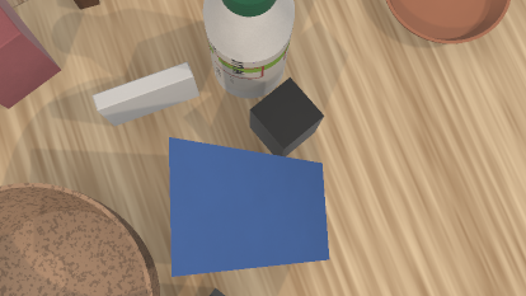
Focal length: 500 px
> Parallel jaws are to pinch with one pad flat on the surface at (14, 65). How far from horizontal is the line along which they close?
0 degrees
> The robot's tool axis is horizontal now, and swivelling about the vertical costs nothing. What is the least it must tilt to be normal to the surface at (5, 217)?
11 degrees
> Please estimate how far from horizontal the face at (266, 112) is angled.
0 degrees
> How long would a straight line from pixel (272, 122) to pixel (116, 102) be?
97 millimeters
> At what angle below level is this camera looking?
79 degrees
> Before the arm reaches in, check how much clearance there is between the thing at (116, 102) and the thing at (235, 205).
47 millimeters
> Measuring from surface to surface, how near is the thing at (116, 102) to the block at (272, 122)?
42 millimeters
